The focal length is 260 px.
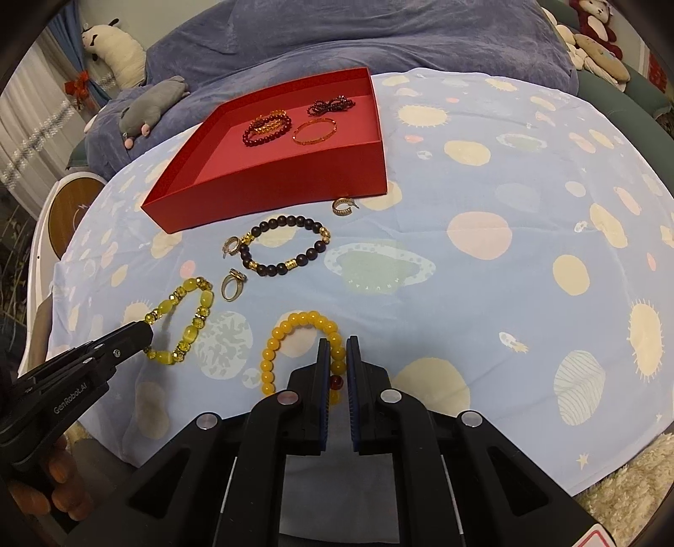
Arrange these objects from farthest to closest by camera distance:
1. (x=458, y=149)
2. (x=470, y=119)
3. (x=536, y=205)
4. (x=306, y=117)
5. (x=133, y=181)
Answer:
(x=133, y=181), (x=306, y=117), (x=470, y=119), (x=458, y=149), (x=536, y=205)

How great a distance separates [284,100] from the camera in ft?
1.052

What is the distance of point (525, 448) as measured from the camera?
9.3cm

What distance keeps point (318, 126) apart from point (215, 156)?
0.153m

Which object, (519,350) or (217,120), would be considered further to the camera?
(217,120)

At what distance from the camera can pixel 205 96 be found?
0.754 m

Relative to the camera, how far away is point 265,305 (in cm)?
17.4

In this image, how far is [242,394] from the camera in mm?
145

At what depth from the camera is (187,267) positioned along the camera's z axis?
211 mm

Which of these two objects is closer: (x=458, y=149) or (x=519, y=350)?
(x=519, y=350)

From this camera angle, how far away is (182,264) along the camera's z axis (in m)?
0.216

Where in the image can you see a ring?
(231,286)

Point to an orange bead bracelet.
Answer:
(274, 344)

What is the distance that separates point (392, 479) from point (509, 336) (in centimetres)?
10.3

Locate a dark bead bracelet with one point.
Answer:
(303, 222)

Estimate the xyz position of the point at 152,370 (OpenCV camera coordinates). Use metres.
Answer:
(-0.153, 0.072, 0.167)

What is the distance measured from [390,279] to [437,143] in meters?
0.164

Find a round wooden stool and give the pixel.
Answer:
(71,210)

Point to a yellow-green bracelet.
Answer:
(202, 303)

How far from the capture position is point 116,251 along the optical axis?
0.272 m

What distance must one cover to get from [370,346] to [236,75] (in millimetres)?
1291

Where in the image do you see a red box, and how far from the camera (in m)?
[269,189], 0.195 m

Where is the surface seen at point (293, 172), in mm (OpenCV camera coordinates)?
(-33, -83, 180)
